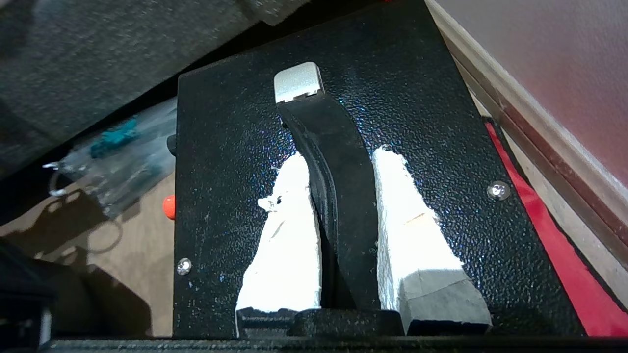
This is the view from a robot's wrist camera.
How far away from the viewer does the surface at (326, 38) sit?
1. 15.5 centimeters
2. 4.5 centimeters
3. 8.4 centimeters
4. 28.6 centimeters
1.
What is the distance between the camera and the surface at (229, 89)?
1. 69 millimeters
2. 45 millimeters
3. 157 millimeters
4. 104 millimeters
3.
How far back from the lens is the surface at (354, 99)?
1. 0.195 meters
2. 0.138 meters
2.
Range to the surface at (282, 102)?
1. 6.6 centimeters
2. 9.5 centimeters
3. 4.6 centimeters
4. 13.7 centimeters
4.
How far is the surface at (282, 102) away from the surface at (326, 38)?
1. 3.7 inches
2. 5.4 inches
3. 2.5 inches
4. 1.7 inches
4.
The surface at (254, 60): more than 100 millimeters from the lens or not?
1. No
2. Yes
2.
